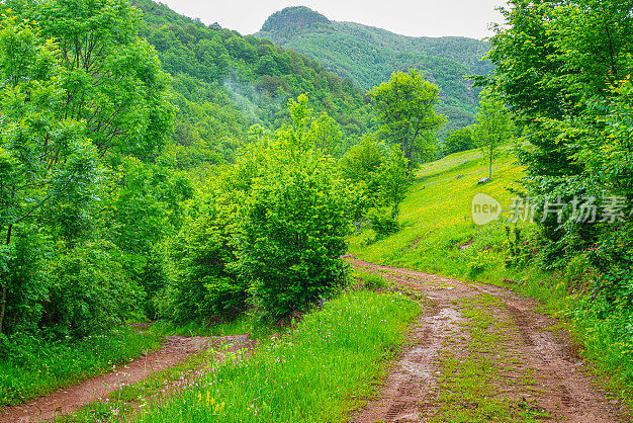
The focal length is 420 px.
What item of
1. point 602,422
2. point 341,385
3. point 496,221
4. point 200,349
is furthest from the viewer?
point 496,221

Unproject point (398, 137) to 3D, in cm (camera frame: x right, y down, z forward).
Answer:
(1211, -1102, 6288)

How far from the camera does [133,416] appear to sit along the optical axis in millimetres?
6008

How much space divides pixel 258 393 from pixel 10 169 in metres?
8.17

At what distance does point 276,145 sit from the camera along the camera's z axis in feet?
80.8

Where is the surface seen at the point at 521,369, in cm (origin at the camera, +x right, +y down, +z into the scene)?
(389, 302, 827)

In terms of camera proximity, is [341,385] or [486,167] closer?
[341,385]

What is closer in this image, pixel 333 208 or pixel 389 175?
pixel 333 208

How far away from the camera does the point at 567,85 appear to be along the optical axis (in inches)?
506

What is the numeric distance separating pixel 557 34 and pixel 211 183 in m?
20.0

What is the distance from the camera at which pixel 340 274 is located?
14986 mm

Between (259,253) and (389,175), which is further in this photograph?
(389,175)

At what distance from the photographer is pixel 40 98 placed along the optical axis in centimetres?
1184

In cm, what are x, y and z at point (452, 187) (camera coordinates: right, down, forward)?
(1425, -251, 4507)

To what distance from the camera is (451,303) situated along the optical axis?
48.8ft

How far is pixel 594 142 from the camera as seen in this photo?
363 inches

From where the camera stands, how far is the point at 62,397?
30.6 feet

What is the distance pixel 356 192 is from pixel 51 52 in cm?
1234

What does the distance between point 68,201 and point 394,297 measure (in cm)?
1055

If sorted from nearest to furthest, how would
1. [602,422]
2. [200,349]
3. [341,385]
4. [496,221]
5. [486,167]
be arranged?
[602,422], [341,385], [200,349], [496,221], [486,167]

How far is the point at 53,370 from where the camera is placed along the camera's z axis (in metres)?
10.1

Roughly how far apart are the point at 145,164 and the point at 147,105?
2.62m

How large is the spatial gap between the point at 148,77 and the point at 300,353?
1616cm
